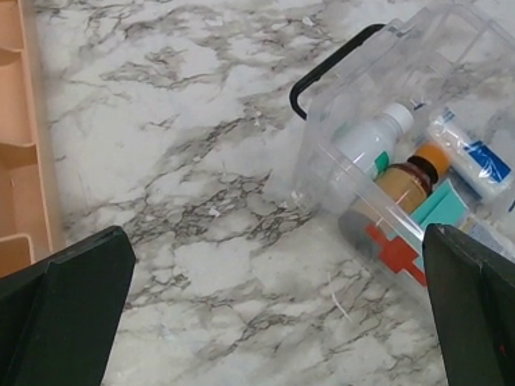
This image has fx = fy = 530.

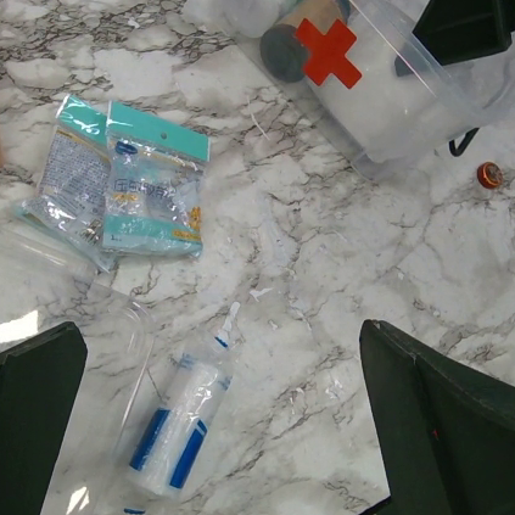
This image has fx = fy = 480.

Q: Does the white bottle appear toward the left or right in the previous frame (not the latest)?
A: right
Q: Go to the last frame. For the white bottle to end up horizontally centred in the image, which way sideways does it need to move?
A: right
